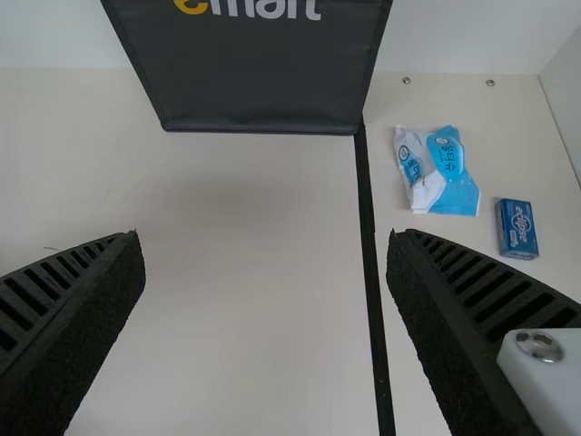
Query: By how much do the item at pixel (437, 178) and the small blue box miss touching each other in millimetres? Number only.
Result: 38
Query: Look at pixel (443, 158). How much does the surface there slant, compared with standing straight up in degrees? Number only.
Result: 81
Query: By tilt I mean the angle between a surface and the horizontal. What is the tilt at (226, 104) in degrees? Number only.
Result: 87
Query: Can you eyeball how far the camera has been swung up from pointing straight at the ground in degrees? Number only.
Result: 25
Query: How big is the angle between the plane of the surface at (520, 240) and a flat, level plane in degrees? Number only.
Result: 1
